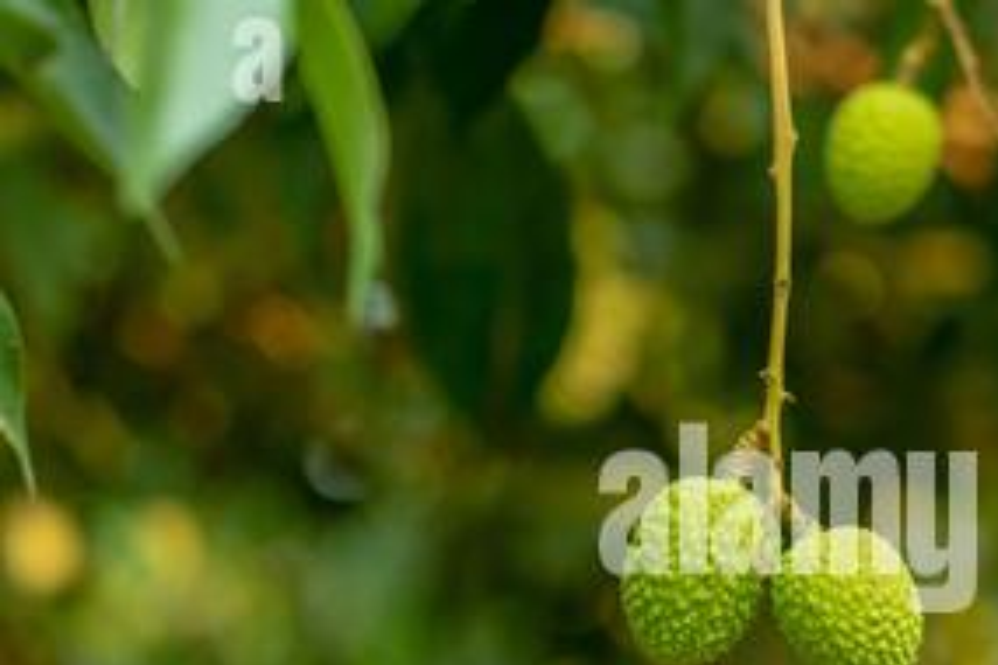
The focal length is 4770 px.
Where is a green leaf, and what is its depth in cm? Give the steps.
Location: (484, 257)
Endpoints: (467, 124), (502, 425)
Size in pixels = √((502 − 467)² + (425 − 124)²) = 303 px
Physical size ≈ 5.8 cm
Distance = focal length × physical size / size in pixels = 4770 × 5.8 / 303 = 91.3 cm
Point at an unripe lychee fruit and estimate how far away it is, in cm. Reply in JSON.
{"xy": [695, 572], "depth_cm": 72.4}
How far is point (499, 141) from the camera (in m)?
0.89
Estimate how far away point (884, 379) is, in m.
1.21
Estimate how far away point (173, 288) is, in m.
1.24
